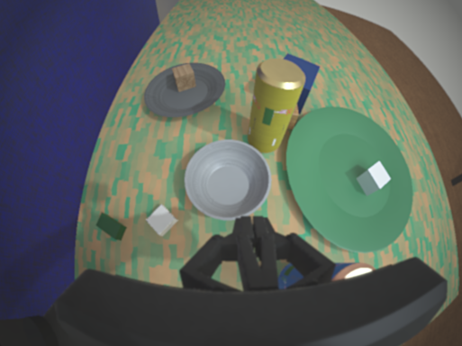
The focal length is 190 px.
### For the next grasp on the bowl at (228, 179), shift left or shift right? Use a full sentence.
Relative to the end effector, the bowl at (228, 179) falls on the left.

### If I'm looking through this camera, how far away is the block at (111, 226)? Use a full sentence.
In camera coordinates, the block at (111, 226) has a depth of 20 centimeters.

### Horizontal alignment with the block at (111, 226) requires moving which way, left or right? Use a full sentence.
In this image, the block at (111, 226) sits on the gripper's left.

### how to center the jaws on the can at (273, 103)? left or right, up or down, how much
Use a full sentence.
Aiming the tool tip at the can at (273, 103) without moving forward requires 3 centimeters right and 10 centimeters up.

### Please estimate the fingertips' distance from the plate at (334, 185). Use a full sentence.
The distance separating the plate at (334, 185) from the fingertips is 18 centimeters.

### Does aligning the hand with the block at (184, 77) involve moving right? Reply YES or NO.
NO

